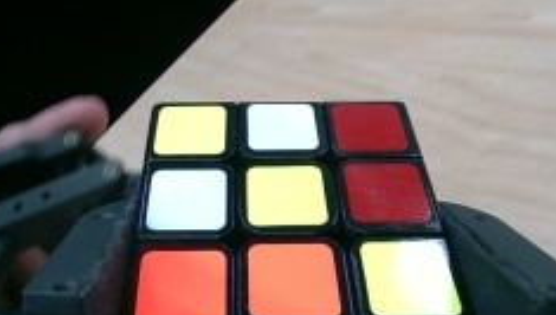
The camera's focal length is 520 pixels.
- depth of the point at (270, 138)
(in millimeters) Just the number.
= 111
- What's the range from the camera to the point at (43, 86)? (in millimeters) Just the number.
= 792
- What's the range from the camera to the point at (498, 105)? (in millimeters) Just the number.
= 296
